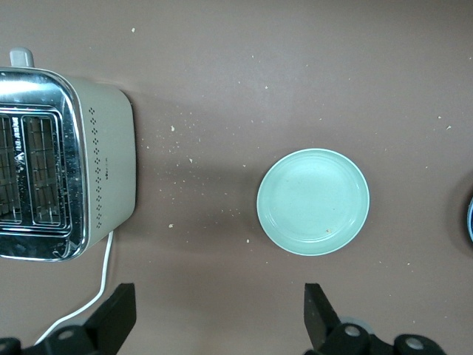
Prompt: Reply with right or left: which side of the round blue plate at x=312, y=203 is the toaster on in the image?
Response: left

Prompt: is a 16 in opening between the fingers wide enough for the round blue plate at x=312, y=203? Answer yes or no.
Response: yes

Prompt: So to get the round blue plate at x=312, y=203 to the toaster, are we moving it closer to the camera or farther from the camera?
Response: closer

